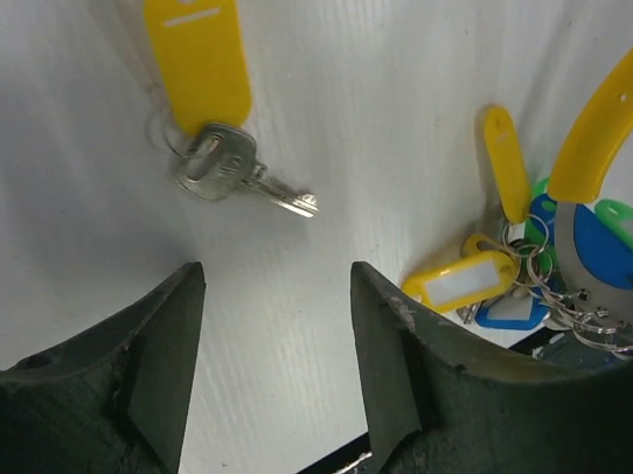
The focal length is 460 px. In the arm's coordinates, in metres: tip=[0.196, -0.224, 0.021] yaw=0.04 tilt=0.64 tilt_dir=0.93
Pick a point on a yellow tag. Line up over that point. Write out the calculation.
Yellow tag: at (197, 46)
Where the gripper would land: (260, 255)
Error right in the picture ≈ -0.018 m
Error up in the picture ≈ 0.070 m
Picture right, in the arm's axes = (cos(yaw), sin(yaw)) = (cos(0.04), sin(0.04)) = (0.999, 0.040)
Picture up, in the arm's axes = (-sin(yaw), cos(yaw)) = (-0.040, 0.999)
Move = error right × picture right + error up × picture up = -0.018 × (0.999, 0.040) + 0.070 × (-0.040, 0.999) = (-0.021, 0.069) m
Goal = tip + move = (0.196, -0.224) + (-0.021, 0.069) = (0.175, -0.155) m
Length of the move = √((-0.021)² + 0.069²) = 0.072 m
Already lined up (within 0.02 m)? 0.072 ≥ 0.02, so no
